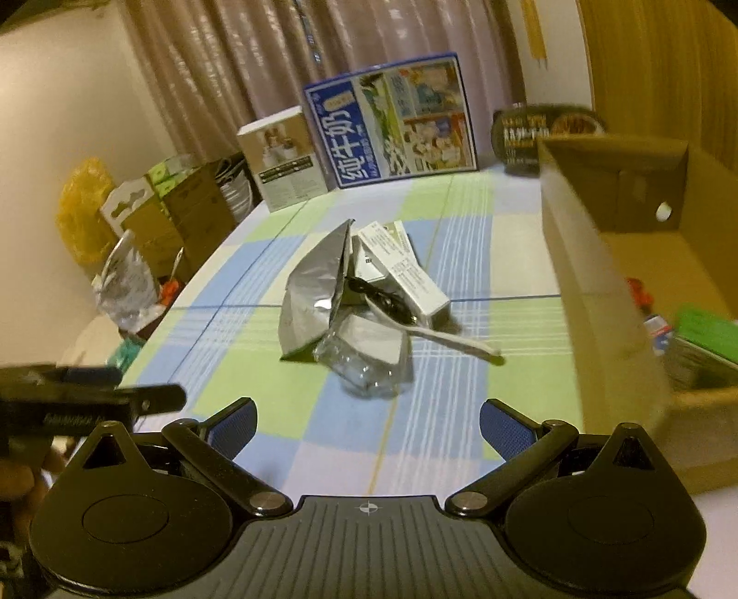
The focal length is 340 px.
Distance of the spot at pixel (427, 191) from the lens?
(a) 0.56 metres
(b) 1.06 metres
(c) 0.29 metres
a
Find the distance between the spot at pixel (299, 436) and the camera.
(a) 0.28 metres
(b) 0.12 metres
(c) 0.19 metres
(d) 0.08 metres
a
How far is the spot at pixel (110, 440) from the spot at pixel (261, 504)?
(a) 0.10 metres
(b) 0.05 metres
b
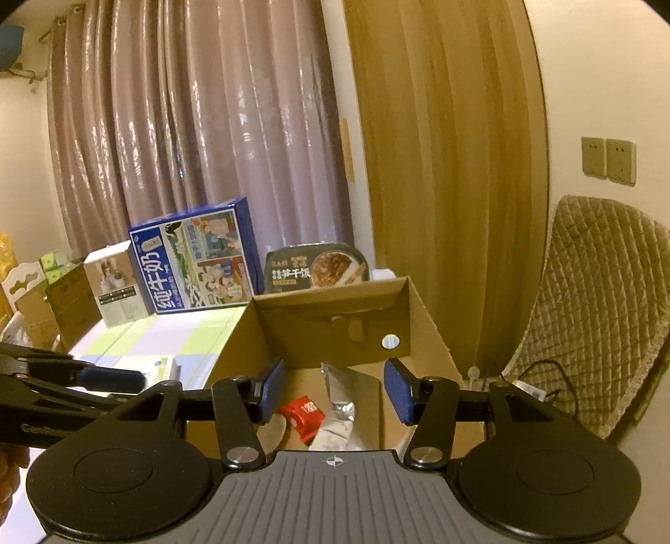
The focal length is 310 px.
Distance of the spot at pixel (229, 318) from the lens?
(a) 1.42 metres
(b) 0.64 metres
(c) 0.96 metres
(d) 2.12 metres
b
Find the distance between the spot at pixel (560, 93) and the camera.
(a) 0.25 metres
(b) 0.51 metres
b
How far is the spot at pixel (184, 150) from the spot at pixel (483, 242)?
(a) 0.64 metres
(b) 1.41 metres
b
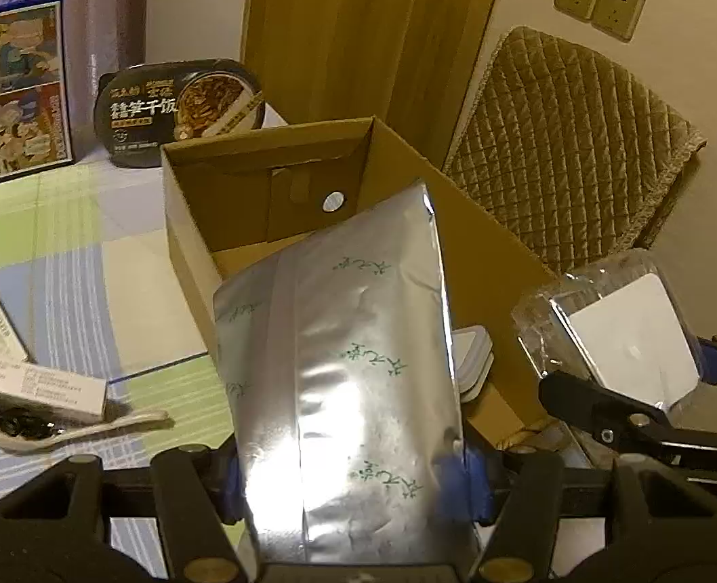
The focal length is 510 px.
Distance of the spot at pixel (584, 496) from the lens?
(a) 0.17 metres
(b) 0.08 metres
b
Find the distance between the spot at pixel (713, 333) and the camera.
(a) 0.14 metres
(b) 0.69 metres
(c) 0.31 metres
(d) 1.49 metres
b
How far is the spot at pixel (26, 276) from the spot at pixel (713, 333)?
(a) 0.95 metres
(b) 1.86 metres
a
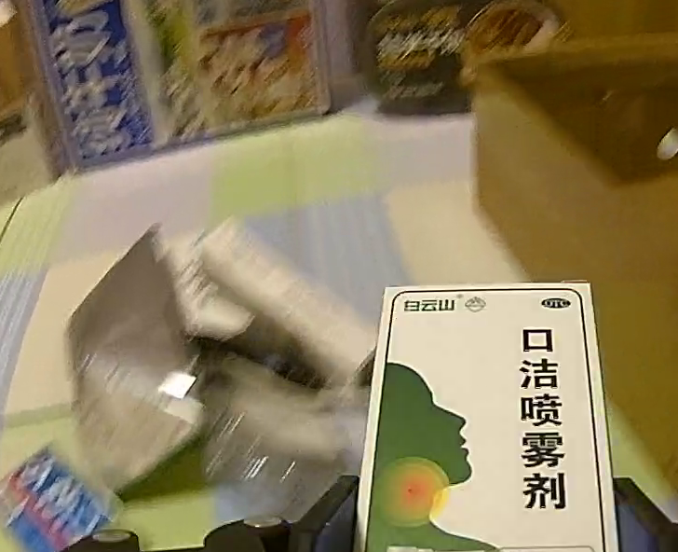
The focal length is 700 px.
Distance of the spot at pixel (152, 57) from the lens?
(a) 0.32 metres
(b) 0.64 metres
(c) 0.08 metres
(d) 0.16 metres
b
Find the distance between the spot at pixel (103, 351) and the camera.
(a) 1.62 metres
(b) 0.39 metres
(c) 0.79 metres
b
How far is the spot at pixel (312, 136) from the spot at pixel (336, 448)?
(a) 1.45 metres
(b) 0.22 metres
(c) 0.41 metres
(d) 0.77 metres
c
